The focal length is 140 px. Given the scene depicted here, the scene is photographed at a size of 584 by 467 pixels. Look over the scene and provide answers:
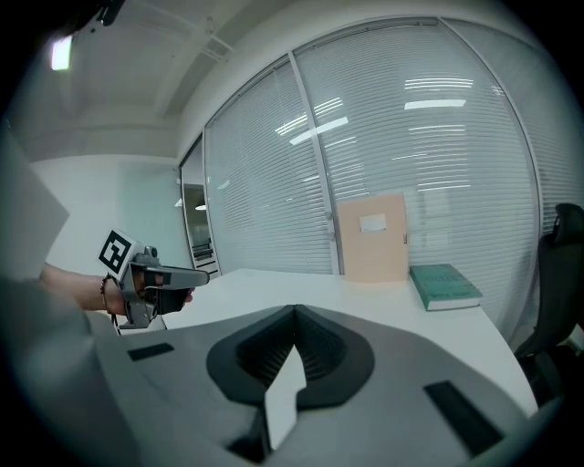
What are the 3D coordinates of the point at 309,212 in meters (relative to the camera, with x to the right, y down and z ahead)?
(0.082, -0.112, 0.669)

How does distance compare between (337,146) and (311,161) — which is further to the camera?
(311,161)

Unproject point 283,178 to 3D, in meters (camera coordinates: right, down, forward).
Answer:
(-0.054, -0.315, 0.721)

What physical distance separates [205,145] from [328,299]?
5.510 ft

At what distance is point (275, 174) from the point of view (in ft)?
2.445

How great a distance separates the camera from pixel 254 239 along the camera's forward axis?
0.897 meters

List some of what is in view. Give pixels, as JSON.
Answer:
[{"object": "book", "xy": [444, 285]}]

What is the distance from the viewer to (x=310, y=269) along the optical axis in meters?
0.704

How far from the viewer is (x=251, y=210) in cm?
87.5

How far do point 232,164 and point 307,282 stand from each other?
3.197 feet

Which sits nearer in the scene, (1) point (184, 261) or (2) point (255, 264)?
(2) point (255, 264)

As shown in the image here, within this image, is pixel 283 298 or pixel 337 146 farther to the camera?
pixel 337 146

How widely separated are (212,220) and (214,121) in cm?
99.8

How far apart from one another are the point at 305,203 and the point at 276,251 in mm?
324

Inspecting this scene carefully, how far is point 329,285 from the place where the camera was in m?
0.528

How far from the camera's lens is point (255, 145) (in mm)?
791

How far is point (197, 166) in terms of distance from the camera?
1.707 metres

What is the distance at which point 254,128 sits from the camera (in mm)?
783
